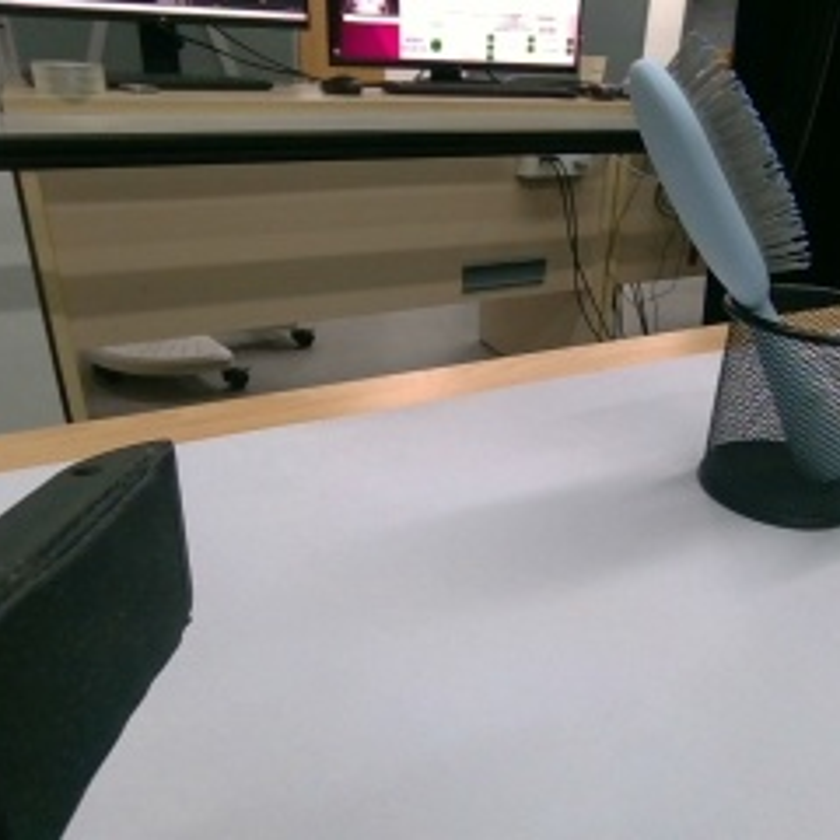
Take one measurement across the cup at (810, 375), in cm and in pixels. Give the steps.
Real span ≈ 12.3 cm
Opposite edges: (773, 524), (831, 293)
Apparent span = sqrt((831 - 773)^2 + (524 - 293)^2) = 238 px
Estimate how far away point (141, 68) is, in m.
1.670
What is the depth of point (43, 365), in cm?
130.0
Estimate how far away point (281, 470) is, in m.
0.400
